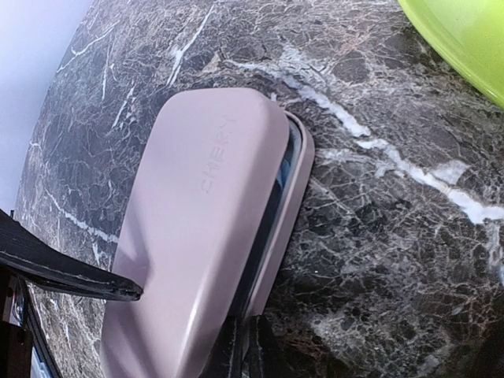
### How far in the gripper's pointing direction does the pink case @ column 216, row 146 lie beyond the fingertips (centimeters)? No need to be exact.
2 centimeters

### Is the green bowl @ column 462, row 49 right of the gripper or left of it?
right

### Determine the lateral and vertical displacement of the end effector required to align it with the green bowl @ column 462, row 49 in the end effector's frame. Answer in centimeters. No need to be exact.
right by 8 centimeters, up by 10 centimeters

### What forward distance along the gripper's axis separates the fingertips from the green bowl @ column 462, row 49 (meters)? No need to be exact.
0.02 meters

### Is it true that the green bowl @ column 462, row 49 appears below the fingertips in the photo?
no

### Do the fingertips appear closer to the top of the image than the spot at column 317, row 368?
yes

